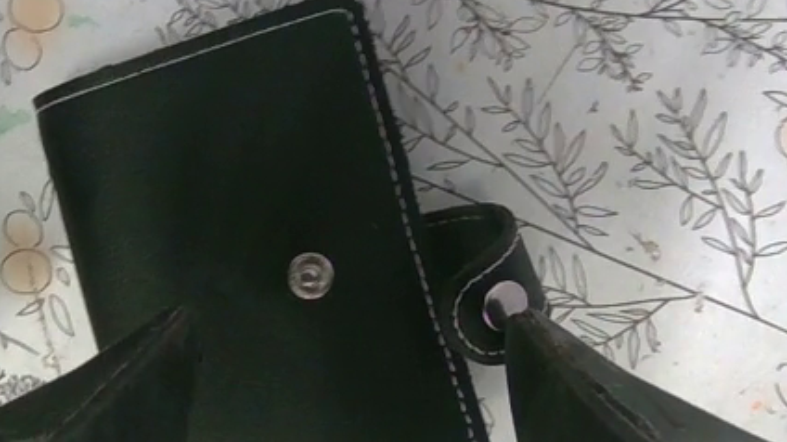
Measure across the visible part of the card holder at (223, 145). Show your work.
True size: about 9.1 cm
Opposite edges: (99, 339), (495, 207)
Size in pixels = sqrt((495 - 99)^2 + (339 - 207)^2) = 417 px
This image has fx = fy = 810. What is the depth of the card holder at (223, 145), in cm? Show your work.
Depth = focal length * true size / size in pixels = 810 * 9.1 / 417 = 17.7 cm
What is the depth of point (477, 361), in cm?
16.6
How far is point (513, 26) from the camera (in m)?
0.171
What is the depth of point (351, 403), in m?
0.169
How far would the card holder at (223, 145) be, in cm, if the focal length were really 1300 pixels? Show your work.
Depth = focal length * true size / size in pixels = 1300 * 9.1 / 417 = 28.4 cm
